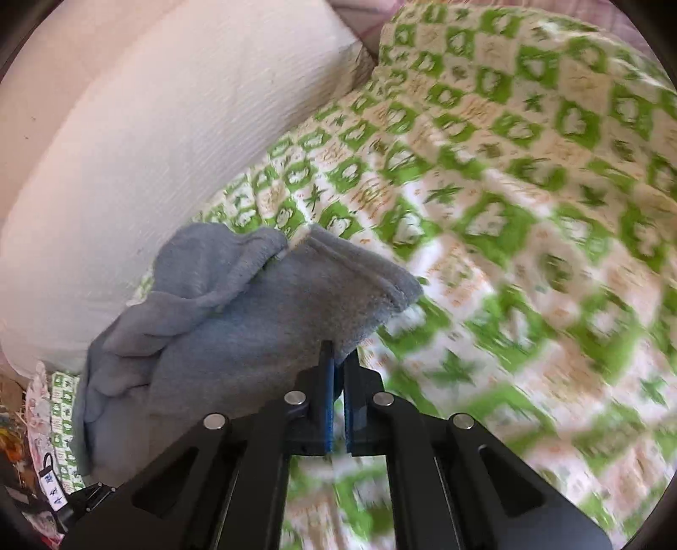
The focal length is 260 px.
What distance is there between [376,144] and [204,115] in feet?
0.949

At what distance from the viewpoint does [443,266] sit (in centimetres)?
13.2

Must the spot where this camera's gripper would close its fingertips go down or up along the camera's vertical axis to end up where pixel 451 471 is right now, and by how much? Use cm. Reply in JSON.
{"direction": "down", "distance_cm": 1.8}

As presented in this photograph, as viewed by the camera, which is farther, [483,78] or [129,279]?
[129,279]

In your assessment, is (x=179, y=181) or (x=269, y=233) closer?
(x=269, y=233)

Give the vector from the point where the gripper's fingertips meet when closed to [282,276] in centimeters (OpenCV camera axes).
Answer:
(-3.8, -3.9, 4.7)

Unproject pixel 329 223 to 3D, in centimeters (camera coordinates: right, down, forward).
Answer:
(-0.5, -4.3, 19.3)

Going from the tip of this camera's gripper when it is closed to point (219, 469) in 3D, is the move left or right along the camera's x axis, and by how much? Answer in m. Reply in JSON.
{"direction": "left", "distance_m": 0.033}

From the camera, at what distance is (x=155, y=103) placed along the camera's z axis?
0.260 m

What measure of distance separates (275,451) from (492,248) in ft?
0.432

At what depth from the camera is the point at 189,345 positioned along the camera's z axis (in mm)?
172

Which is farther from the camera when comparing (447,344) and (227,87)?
(227,87)

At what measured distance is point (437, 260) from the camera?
13.5 centimetres

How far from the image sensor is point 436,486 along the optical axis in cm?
4.3

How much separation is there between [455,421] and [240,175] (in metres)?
0.357

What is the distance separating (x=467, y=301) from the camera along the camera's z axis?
119 millimetres

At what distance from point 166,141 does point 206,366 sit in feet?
1.188

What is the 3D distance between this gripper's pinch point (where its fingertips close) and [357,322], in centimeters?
1.8

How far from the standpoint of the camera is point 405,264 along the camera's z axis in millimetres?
144

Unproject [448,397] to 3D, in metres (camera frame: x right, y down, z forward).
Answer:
(0.051, 0.054, 0.102)

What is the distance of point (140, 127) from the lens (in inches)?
10.72

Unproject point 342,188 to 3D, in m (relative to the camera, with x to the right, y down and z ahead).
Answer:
(0.005, -0.074, 0.205)

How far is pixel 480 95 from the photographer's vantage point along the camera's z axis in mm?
170

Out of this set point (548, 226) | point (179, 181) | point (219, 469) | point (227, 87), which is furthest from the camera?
point (179, 181)

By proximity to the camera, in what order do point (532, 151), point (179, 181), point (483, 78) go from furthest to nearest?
point (179, 181) > point (483, 78) > point (532, 151)

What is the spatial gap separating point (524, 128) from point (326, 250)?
0.186 m

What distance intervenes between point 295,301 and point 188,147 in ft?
1.134
